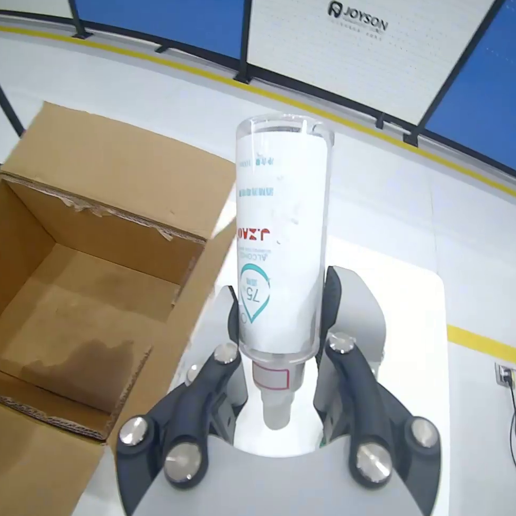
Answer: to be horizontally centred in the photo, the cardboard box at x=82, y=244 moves right.
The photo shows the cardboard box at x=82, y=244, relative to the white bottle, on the left.
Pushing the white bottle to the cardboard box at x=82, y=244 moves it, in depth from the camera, farther
